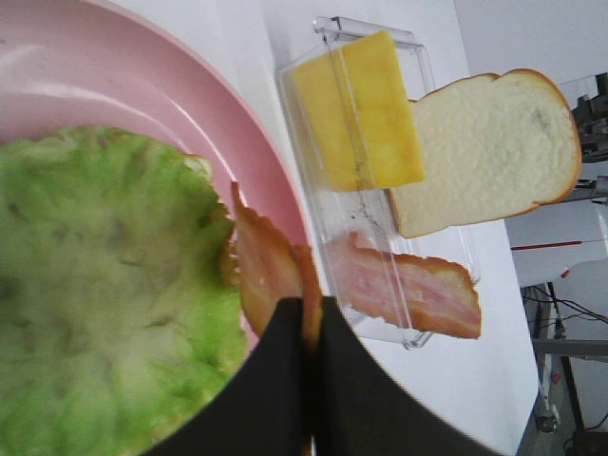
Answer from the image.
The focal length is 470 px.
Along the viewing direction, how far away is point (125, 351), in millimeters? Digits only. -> 158
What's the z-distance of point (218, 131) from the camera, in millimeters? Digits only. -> 217
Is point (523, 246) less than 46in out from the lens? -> no
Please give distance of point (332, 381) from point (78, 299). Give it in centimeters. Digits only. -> 10.1
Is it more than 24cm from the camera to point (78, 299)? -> no
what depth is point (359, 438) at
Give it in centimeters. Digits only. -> 6.2
